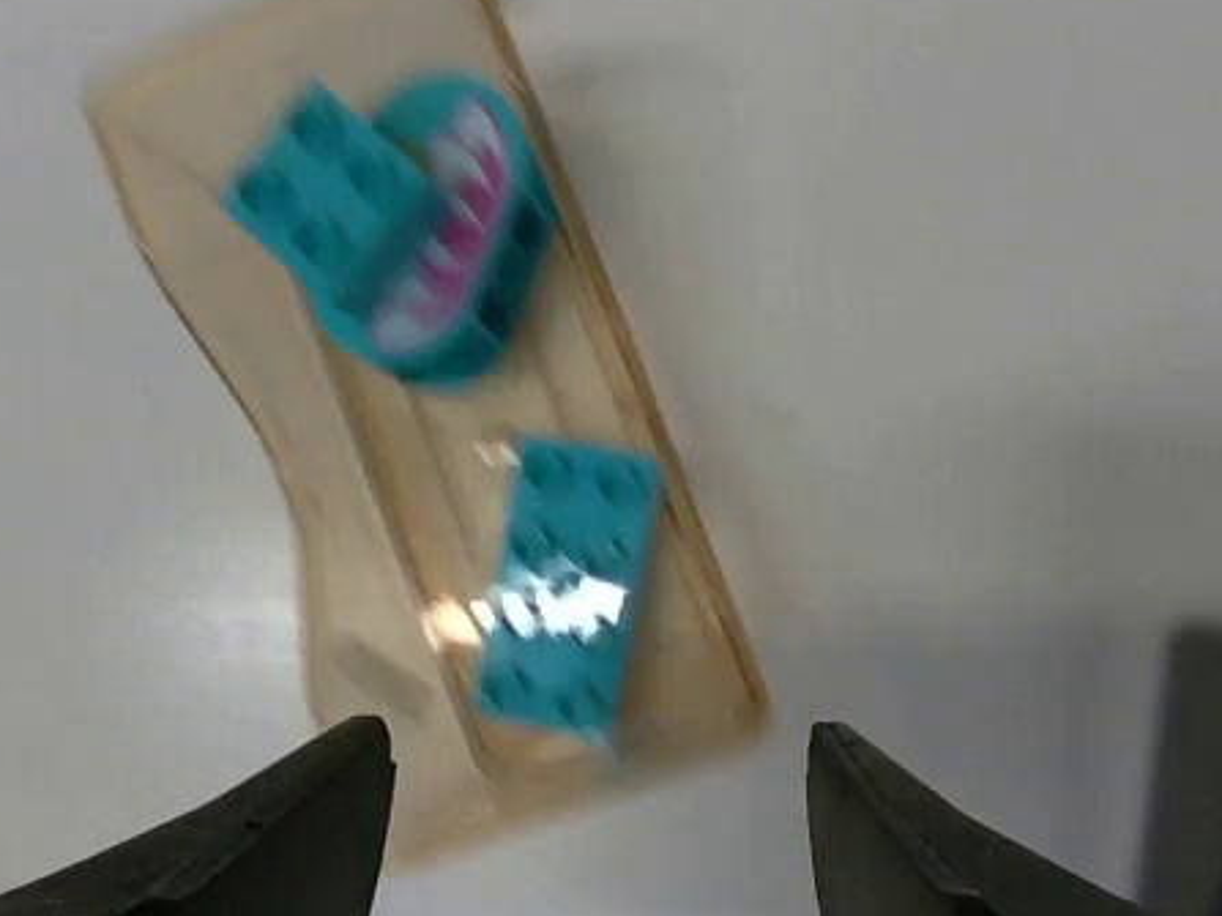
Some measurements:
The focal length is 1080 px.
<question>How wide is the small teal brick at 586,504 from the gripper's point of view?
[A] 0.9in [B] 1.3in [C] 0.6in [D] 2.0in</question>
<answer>B</answer>
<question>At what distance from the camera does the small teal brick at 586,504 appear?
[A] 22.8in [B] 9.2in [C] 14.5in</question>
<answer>B</answer>
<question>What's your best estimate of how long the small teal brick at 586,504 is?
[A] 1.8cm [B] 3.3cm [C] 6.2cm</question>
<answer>C</answer>
